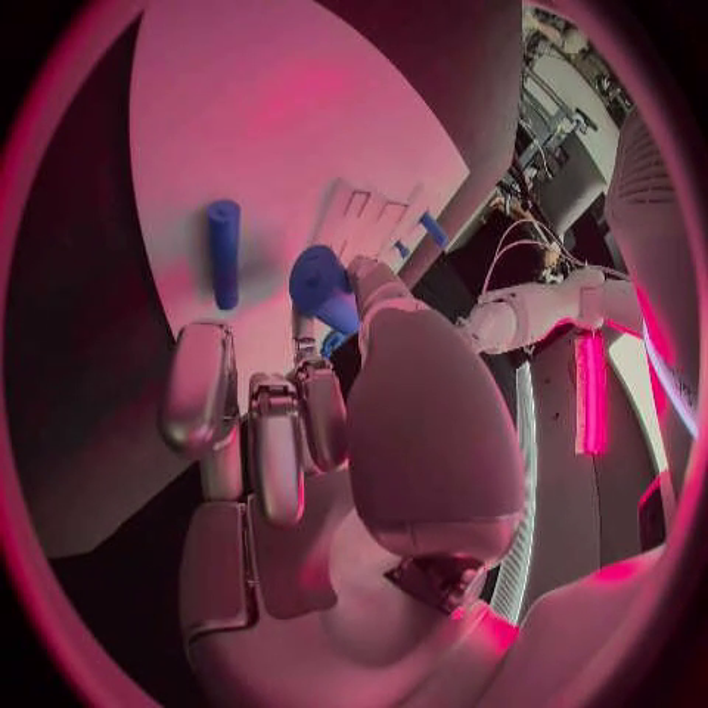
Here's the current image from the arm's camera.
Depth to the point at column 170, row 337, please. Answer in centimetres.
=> Roughly 9.6 centimetres.
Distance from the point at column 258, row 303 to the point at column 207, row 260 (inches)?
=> Around 2.3 inches.
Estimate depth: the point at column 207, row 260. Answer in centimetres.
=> Somewhere near 8.3 centimetres.
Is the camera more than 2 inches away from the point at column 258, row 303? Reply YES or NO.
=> YES
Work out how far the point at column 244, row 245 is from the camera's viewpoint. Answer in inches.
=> Approximately 3.8 inches.
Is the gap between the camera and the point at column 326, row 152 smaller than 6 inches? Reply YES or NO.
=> YES
